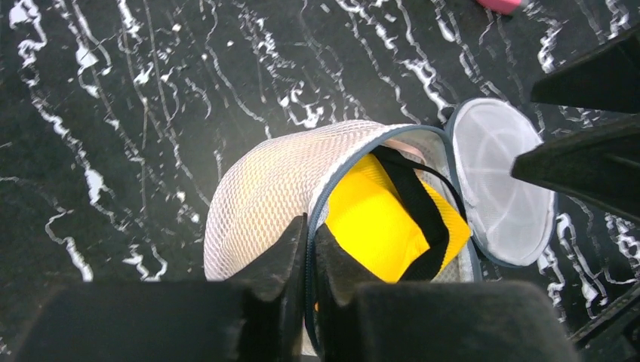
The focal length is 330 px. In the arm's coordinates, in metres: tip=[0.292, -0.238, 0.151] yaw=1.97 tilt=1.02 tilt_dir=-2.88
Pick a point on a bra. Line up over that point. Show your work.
Bra: at (370, 219)
Where the gripper would land: (278, 226)
Offset right in the image ≈ 0.046 m
Offset up in the image ≈ 0.004 m
Image right, in the arm's axes = (cos(yaw), sin(yaw)) = (cos(1.97), sin(1.97)) = (-0.389, 0.921)
Image up, in the arm's axes = (-sin(yaw), cos(yaw)) = (-0.921, -0.389)
Move = offset right × image right + offset up × image up = 0.046 × (-0.389, 0.921) + 0.004 × (-0.921, -0.389) = (-0.022, 0.041) m
Goal = tip + move = (0.292, -0.238) + (-0.022, 0.041) = (0.270, -0.197) m
Distance to move = √((-0.022)² + 0.041²) = 0.047 m
Lined up before the move (within 0.02 m)? 0.047 ≥ 0.02, so no
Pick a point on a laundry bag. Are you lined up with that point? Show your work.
Laundry bag: at (264, 188)
Where the gripper would land: (278, 226)
Offset right in the image ≈ -0.019 m
Offset up in the image ≈ 0.020 m
Image right, in the arm's axes = (cos(yaw), sin(yaw)) = (cos(1.97), sin(1.97)) = (-0.389, 0.921)
Image up, in the arm's axes = (-sin(yaw), cos(yaw)) = (-0.921, -0.389)
Move = offset right × image right + offset up × image up = -0.019 × (-0.389, 0.921) + 0.020 × (-0.921, -0.389) = (-0.011, -0.025) m
Goal = tip + move = (0.292, -0.238) + (-0.011, -0.025) = (0.281, -0.263) m
Distance to move = √((-0.011)² + (-0.025)²) = 0.027 m
Lined up (within 0.02 m)? 0.027 ≥ 0.02, so no
